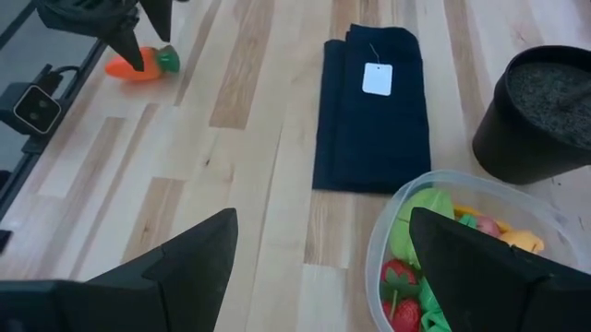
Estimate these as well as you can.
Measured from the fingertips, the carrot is 36.9 centimeters away.
